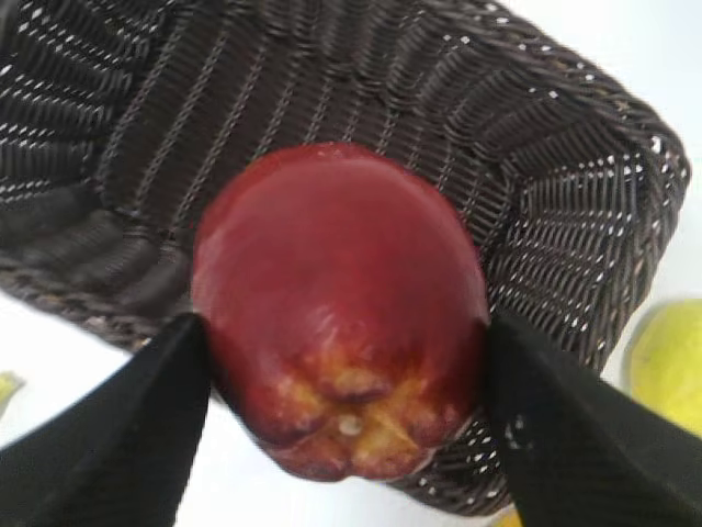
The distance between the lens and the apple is 96 millimeters.
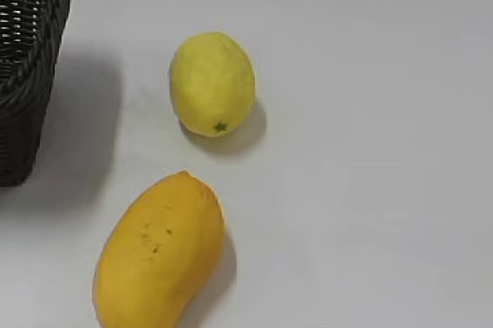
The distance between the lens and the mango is 363 millimeters.
